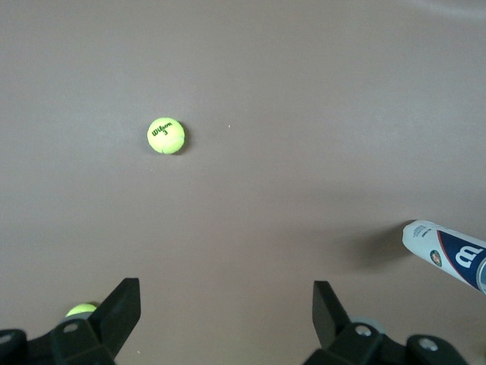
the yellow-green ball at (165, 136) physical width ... 67 millimeters
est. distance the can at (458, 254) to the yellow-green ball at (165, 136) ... 530 millimeters
